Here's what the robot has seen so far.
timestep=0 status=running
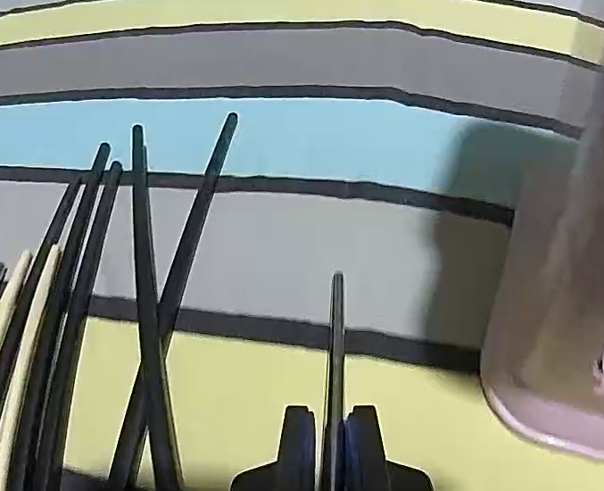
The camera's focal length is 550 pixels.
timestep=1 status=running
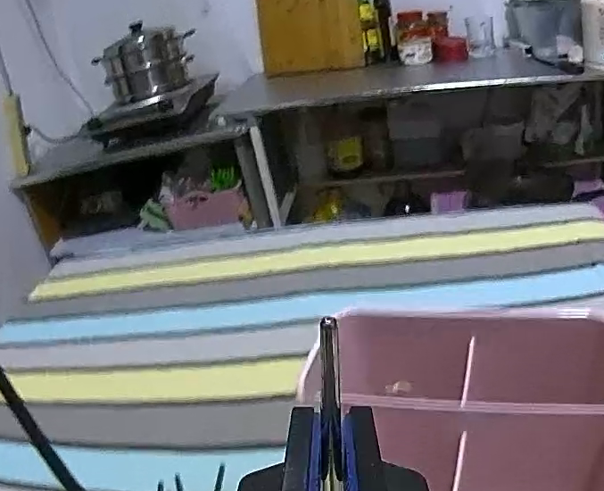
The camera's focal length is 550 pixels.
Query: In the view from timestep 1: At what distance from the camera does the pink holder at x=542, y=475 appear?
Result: 22.7 cm
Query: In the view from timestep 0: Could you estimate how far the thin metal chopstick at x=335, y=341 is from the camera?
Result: 13.6 cm
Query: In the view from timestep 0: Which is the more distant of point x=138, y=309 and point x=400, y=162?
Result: Point x=400, y=162
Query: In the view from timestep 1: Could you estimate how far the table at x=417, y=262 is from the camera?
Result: 57.6 cm
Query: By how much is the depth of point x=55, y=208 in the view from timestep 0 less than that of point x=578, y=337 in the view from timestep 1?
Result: 5.8 cm
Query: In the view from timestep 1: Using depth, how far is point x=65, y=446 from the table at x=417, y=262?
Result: 39.5 cm
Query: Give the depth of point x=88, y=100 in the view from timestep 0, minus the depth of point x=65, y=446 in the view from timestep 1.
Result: -20.5 cm
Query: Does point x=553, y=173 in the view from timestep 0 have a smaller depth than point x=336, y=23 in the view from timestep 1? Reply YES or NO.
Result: YES
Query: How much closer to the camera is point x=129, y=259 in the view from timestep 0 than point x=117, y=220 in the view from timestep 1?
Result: 139.7 cm
